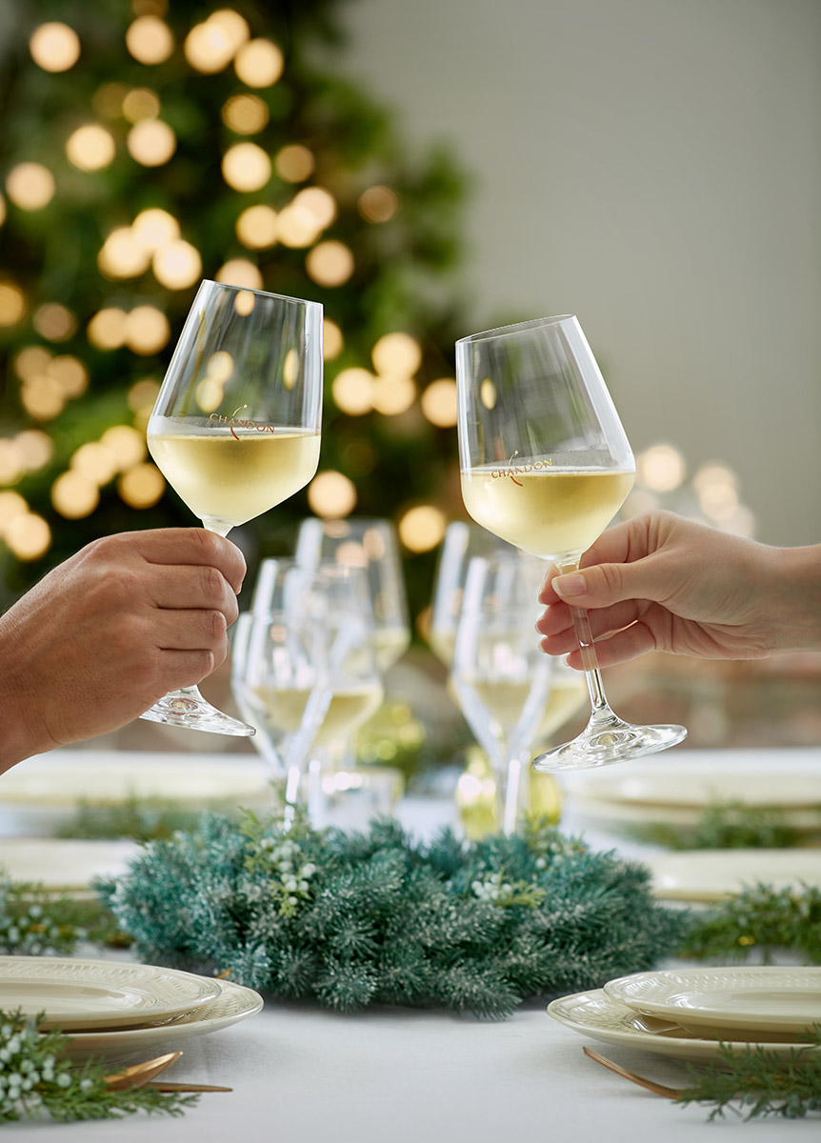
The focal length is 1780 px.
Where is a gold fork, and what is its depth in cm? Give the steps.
Pixel: (634, 1078)
Edges: (582, 1050), (680, 1097)
Apparent span = sqrt((680 - 582)^2 + (1097 - 1050)^2) = 109 px
Actual span ≈ 5.6 cm
Distance = focal length * actual span / apparent span = 1780 * 5.6 / 109 = 91.4 cm
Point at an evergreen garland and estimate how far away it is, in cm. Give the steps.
Pixel: (392, 914)
Edges: (104, 901), (680, 928)
Apparent span = sqrt((680 - 104)^2 + (928 - 901)^2) = 577 px
Actual span ≈ 34.8 cm
Distance = focal length * actual span / apparent span = 1780 * 34.8 / 577 = 107.4 cm
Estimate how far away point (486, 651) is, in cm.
139.5
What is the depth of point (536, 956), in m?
1.05
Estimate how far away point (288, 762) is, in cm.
129.8
